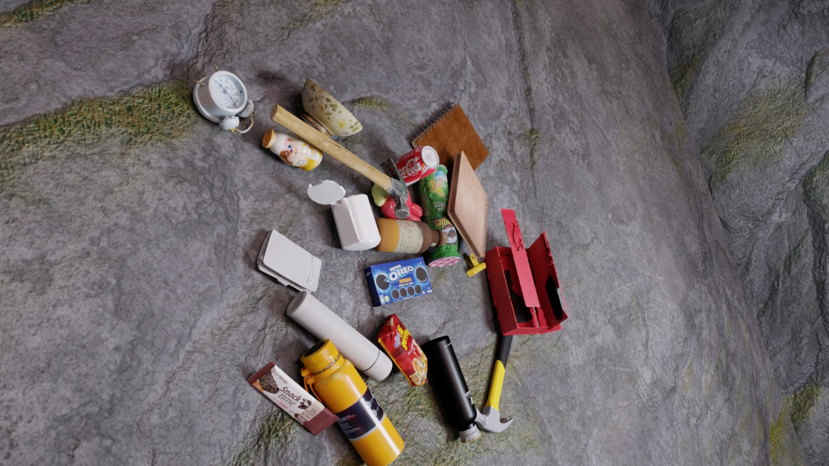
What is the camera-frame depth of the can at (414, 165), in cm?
128.5
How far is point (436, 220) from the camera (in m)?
1.28
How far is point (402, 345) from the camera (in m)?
1.12
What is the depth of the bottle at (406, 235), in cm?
121.7
